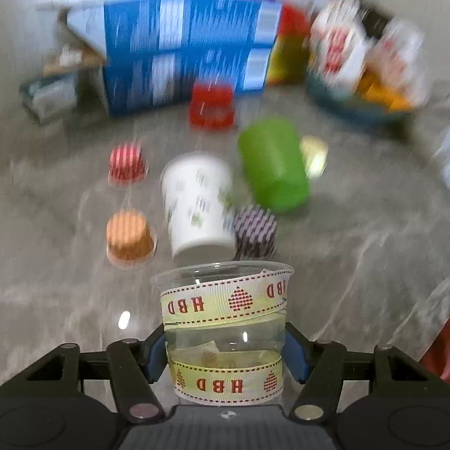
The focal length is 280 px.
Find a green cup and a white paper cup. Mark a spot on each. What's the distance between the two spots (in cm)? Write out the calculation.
Green cup: pixel (270, 145), depth ~ 26.4 cm
White paper cup: pixel (195, 181), depth ~ 22.0 cm
Offset across the image ~ 8.7 cm
Depth offset = 26.4 - 22.0 = 4.4 cm
Straight-line distance = sqrt(offset across the image**2 + depth offset**2) = sqrt(8.7**2 + 4.4**2) = 9.7 cm
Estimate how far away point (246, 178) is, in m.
0.322
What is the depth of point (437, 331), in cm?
23.2
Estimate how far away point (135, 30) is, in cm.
27.6
